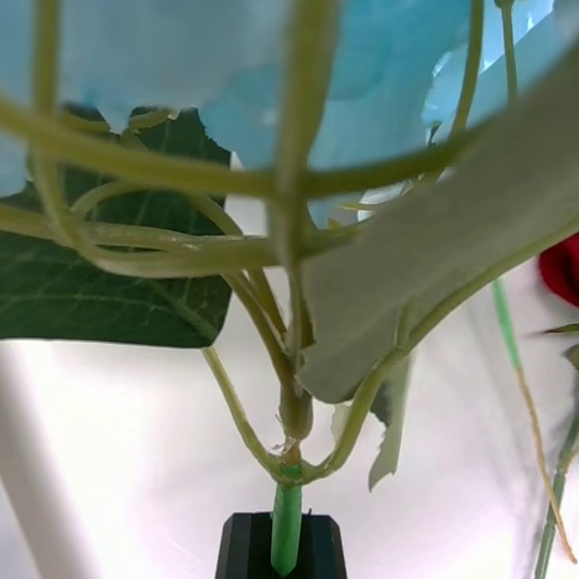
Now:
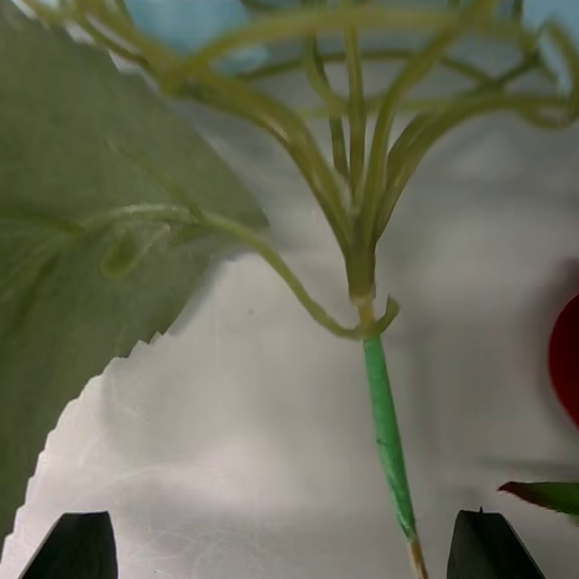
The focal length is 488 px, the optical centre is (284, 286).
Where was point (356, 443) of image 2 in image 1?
[466, 345]
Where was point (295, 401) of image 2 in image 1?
[436, 331]
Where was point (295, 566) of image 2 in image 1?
[447, 425]
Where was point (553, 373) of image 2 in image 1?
[545, 282]
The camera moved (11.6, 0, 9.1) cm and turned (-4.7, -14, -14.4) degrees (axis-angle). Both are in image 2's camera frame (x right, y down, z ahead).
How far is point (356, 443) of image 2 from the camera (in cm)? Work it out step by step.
Same point in image 1: (466, 345)
Lens distortion: small
Without the rotation = (466, 345) rotated by (4.7, 14, 14.4) degrees = (595, 374)
Disparity in x = 595 - 356 = 239 px
Pixels from centre = 595 - 284 = 311 px
Depth = (focal length · move right - pixels from centre · move ahead) / disparity = (488 · 11.6 - 311 · 9.1) / 239 = (5660.8 - 2830.1) / 239 = 2830.7 / 239 = 11.8 cm
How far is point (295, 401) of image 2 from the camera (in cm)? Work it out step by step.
Same point in image 1: (436, 331)
Lens distortion: small
Without the rotation = (436, 331) rotated by (4.7, 14, 14.4) degrees = (564, 350)
Disparity in x = 564 - 295 = 269 px
Pixels from centre = 564 - 284 = 280 px
Depth = (focal length · move right - pixels from centre · move ahead) / disparity = (488 · 11.6 - 280 · 9.1) / 269 = (5660.8 - 2548) / 269 = 3112.8 / 269 = 11.6 cm
